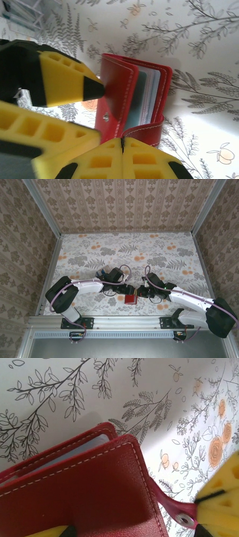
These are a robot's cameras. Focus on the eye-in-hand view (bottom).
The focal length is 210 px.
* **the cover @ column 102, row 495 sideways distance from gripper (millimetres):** 14 to the left
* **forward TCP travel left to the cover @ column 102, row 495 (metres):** 0.006
